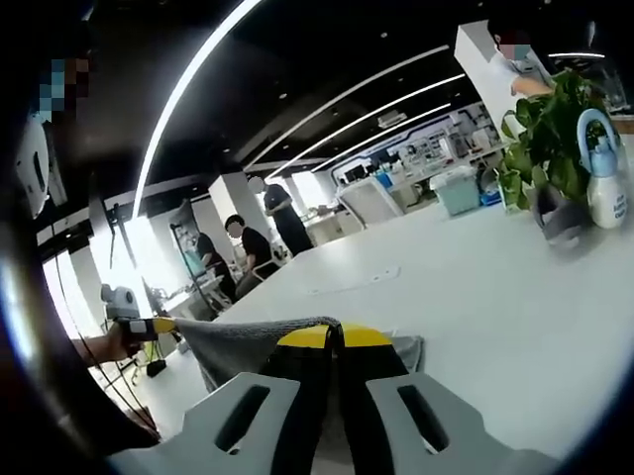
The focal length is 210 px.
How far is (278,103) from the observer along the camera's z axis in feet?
9.640

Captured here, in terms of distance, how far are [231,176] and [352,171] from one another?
3.290 metres

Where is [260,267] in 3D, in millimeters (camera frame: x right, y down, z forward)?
(-770, 425, 2267)

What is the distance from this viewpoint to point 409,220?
882mm

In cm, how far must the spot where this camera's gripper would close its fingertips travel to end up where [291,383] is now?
7.6

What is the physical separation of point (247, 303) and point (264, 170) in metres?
5.074

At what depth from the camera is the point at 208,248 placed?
2436 millimetres

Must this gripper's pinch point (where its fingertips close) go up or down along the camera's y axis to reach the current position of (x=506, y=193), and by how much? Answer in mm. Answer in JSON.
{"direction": "up", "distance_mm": 154}

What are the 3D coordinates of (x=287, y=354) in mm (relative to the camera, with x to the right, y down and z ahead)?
(-16, 51, 74)

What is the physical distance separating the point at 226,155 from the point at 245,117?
1.178 meters

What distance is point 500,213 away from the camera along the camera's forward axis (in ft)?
1.492

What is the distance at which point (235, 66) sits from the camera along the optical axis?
171.8 cm

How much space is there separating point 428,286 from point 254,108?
3425mm

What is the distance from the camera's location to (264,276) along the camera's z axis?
225.2 centimetres

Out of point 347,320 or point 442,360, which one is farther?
point 347,320

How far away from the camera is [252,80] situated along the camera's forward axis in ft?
6.968

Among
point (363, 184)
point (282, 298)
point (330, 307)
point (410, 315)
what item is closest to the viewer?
point (410, 315)

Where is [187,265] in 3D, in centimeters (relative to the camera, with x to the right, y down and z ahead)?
(-134.8, 34.2, 167.0)

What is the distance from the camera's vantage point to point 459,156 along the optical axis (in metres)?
2.648

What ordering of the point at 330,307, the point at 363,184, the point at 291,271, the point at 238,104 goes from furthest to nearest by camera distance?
the point at 238,104 → the point at 363,184 → the point at 291,271 → the point at 330,307

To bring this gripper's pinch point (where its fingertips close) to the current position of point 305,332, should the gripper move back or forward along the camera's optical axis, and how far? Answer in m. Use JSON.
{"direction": "back", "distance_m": 0.031}

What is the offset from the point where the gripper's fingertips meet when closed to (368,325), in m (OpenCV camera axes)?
(0.061, 0.116, 0.219)

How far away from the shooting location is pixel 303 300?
0.588 m

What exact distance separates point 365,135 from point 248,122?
3.999 metres

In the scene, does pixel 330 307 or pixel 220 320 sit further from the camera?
pixel 220 320

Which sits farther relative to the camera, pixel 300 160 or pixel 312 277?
pixel 300 160

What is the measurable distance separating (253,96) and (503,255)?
3277 millimetres
